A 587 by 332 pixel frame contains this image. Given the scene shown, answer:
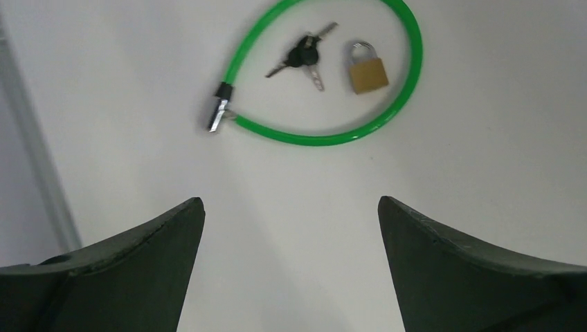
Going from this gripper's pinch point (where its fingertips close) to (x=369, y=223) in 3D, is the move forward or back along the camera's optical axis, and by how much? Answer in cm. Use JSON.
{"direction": "forward", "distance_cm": 17.6}

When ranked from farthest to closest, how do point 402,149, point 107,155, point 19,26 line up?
point 19,26 > point 107,155 > point 402,149

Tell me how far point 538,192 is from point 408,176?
13.1cm

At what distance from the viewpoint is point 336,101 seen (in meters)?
0.34

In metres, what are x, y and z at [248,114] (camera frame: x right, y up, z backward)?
(-0.055, 0.061, -0.350)

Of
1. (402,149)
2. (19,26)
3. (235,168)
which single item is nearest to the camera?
(402,149)

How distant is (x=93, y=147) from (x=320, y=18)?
12.71 inches

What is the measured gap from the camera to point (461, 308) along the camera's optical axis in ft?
0.25

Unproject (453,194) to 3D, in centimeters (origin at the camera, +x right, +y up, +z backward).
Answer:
(16.8, -2.9, -31.6)

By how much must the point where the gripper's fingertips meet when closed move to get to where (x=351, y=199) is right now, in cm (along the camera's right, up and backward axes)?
(6.5, -1.9, -18.0)

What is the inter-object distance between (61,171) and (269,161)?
0.898 ft

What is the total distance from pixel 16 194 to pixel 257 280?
0.34 meters

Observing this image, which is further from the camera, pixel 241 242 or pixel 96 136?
pixel 96 136

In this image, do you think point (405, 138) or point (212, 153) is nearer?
point (405, 138)

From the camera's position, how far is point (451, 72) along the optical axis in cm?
32.2

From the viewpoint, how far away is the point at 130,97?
0.37 m

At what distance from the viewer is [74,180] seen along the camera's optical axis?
37.5 cm

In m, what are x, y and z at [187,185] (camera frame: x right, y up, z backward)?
(-0.129, -0.023, -0.355)

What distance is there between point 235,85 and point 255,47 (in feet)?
0.17

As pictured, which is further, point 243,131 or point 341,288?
point 243,131

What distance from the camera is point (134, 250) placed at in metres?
0.08

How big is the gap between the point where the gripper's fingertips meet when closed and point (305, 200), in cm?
18.8

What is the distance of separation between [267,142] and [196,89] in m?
0.11

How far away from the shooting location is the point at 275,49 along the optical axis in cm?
34.9

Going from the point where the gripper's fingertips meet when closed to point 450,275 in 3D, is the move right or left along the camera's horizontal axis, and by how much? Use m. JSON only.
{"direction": "right", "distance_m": 0.045}

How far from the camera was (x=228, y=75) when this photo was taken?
0.34 metres

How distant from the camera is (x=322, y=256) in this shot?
13.03 inches
